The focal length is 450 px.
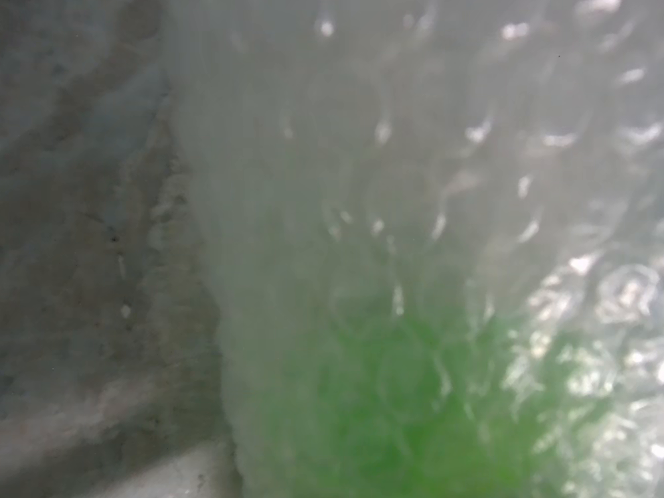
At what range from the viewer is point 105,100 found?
0.315 ft

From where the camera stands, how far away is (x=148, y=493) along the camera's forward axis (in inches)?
4.28

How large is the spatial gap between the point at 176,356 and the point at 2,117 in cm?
5.0

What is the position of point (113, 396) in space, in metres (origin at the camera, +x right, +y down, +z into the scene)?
(-0.043, 0.029, 0.104)

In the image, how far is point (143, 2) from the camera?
0.096m

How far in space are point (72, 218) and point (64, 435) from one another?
0.041 meters

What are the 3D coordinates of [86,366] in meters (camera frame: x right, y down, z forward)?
(-0.046, 0.022, 0.101)

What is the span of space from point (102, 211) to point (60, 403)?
0.036m

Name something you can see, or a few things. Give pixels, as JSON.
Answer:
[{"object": "wine glass", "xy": [428, 421]}, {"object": "bubble wrap", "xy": [496, 122]}]

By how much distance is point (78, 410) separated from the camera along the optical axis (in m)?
0.102

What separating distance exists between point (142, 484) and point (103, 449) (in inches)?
0.46

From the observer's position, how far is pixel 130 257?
101 millimetres

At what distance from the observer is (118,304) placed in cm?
10.2

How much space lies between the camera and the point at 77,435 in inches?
4.03

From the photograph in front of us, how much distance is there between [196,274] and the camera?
0.347 feet
